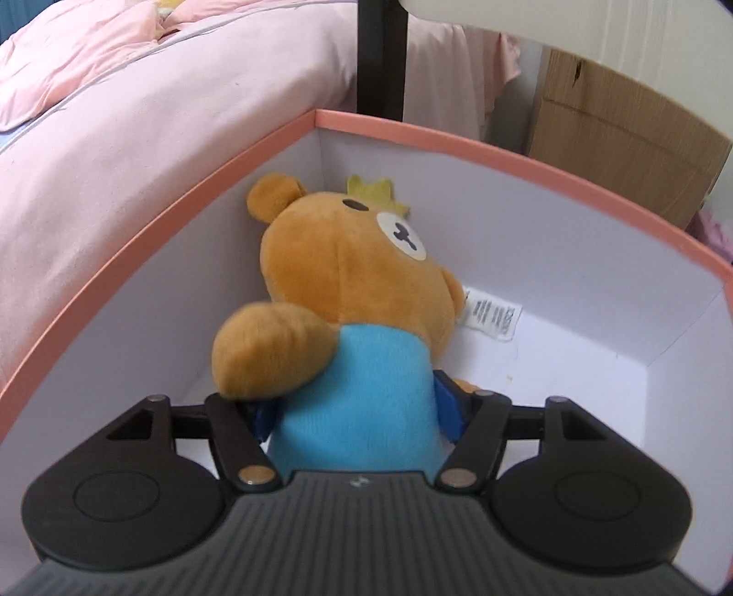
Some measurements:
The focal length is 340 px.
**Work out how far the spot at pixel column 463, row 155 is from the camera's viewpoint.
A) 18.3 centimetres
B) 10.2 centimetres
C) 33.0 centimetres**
A) 18.3 centimetres

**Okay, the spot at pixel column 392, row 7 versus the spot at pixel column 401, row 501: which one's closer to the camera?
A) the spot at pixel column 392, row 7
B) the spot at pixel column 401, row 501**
B) the spot at pixel column 401, row 501

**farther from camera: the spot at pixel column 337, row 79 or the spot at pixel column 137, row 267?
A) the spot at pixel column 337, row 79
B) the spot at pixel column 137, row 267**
A) the spot at pixel column 337, row 79

